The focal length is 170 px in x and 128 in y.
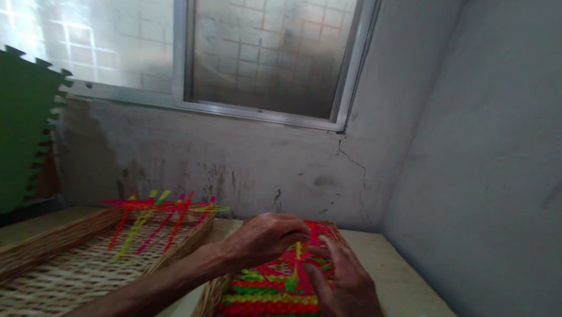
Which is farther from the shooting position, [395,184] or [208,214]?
[395,184]

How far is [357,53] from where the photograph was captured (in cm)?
64.5

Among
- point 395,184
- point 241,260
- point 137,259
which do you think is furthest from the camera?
point 395,184

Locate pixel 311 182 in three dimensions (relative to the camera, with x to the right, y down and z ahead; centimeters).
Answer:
(13.2, 13.8, 68.6)

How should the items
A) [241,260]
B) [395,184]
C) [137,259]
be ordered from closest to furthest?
[241,260] → [137,259] → [395,184]

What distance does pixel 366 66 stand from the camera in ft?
2.043

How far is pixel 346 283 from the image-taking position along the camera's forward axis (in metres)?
0.151

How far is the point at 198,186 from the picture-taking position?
28.24 inches

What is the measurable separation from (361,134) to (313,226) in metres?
0.496

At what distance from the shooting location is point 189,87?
0.756 m

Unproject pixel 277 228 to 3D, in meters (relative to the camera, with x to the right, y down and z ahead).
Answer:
(-0.004, 0.109, 0.187)

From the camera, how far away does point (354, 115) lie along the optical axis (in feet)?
2.059

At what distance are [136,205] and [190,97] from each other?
56.5cm

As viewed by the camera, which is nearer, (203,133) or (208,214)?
(208,214)

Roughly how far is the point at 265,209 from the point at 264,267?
0.320m

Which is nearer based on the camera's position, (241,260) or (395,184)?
(241,260)

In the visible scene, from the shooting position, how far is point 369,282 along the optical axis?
156 mm

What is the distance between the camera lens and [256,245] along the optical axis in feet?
0.587

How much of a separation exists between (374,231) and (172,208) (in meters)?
0.825

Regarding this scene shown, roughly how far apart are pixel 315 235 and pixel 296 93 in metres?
0.738

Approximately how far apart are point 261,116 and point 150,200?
0.548 metres

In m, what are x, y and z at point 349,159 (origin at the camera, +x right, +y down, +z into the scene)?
(0.289, 0.008, 0.660)

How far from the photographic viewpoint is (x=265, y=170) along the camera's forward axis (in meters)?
0.692
